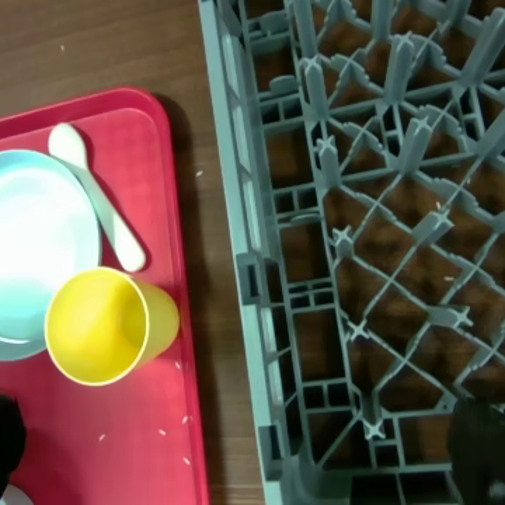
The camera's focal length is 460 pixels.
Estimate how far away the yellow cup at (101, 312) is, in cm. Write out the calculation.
Actual size ≈ 8.0 cm
Edges: (78, 275), (136, 367)
Size in the image = √((136 − 78)² + (367 − 275)²) = 109 px
Depth = focal length × actual size / size in the image = 460 × 8.0 / 109 = 33.8 cm
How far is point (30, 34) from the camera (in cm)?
43.9
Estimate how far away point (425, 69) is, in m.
0.33
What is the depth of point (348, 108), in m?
0.33
